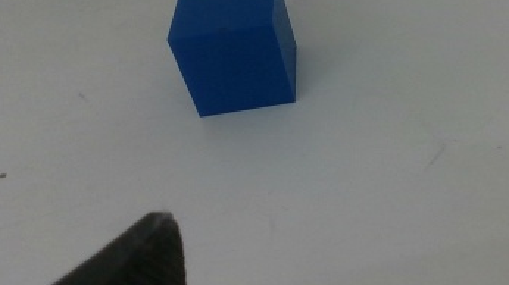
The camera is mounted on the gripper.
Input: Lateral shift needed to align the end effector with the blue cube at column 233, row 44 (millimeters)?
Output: 62 millimeters to the left
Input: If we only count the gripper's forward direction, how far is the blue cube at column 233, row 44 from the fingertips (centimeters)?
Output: 20.1 centimeters
